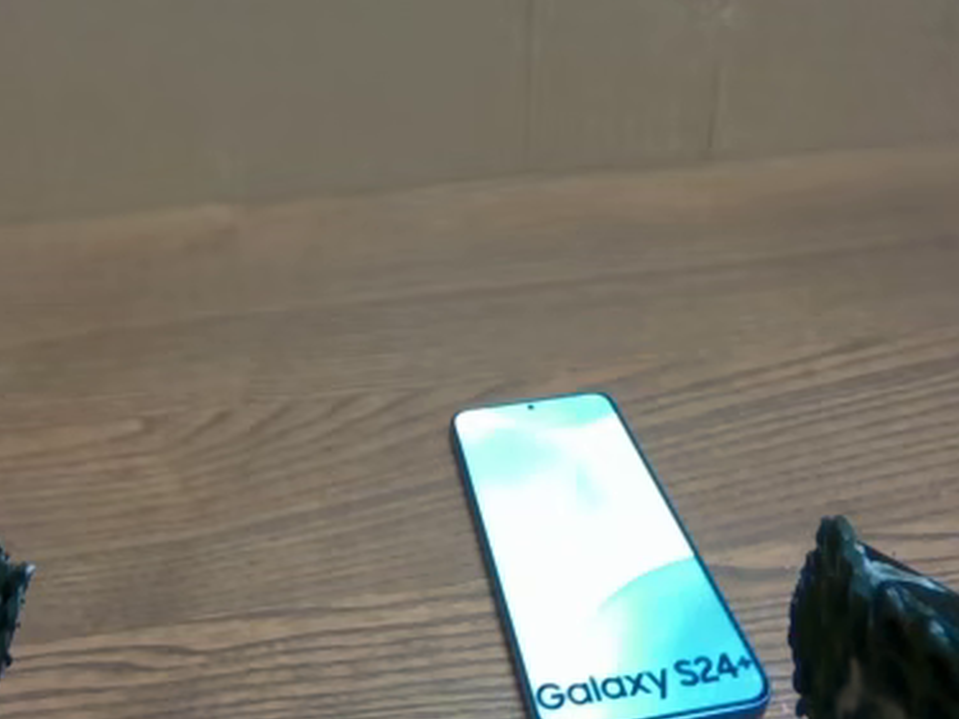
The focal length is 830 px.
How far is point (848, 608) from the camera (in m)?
0.088
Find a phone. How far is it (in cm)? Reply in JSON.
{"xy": [636, 664], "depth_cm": 26.1}
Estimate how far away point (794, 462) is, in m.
0.350
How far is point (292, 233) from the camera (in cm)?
56.3
